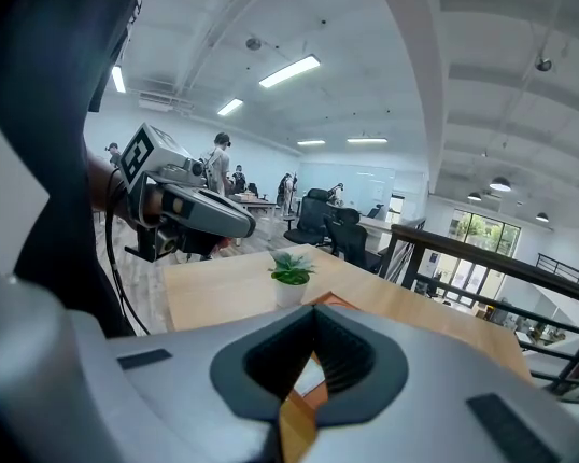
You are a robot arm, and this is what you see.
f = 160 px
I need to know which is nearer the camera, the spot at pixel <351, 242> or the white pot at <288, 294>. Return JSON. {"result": "white pot at <288, 294>"}
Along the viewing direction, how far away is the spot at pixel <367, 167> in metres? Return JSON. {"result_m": 4.80}
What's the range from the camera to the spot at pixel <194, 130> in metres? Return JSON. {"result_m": 4.11}
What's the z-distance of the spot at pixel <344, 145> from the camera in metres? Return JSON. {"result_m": 5.20}
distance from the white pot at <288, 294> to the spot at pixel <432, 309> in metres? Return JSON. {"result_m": 0.59}
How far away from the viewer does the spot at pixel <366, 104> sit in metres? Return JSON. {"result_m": 3.26}
